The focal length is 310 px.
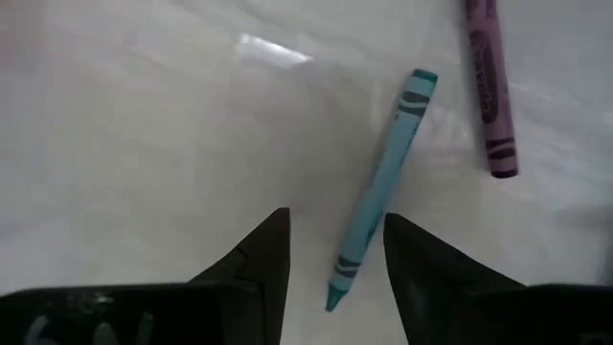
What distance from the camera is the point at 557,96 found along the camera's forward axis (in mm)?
101

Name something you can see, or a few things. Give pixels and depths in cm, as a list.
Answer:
- purple crayon (490,91): 9.9 cm
- teal crayon (382,200): 10.8 cm

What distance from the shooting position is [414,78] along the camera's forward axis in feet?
0.331

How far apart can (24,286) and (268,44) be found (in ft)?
0.448

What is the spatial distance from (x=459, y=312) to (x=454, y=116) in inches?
2.61

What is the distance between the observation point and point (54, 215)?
11.7 cm

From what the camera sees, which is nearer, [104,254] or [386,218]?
[386,218]

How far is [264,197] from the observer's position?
0.112 meters

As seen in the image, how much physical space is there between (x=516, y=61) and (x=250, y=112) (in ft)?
0.293

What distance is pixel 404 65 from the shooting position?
101mm

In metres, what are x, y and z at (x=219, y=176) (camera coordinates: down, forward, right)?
(0.002, 0.111, -0.032)

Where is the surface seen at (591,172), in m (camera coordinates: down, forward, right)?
(0.000, 0.106, 0.098)

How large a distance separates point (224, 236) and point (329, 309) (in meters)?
0.049

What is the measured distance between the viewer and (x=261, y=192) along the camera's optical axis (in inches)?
4.41

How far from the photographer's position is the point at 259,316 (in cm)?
6.4

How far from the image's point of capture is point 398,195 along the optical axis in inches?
4.34
